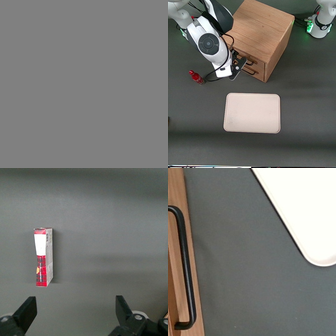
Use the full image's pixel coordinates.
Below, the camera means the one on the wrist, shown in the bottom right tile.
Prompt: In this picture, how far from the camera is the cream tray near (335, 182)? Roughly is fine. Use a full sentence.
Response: Relative to the camera, the cream tray near (335, 182) sits at a depth of 0.40 metres.

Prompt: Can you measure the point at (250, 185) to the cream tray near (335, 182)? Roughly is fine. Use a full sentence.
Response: The point at (250, 185) and the cream tray near (335, 182) sit about 0.13 metres from each other.

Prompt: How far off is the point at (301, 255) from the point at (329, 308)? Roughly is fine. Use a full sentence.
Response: Measured point to point, the point at (329, 308) and the point at (301, 255) are 0.11 metres apart.

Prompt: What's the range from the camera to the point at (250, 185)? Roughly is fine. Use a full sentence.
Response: The picture puts the point at (250, 185) at a depth of 0.41 metres.

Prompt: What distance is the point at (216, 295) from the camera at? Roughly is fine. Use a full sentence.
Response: Looking through the camera, the point at (216, 295) is about 0.46 metres away.

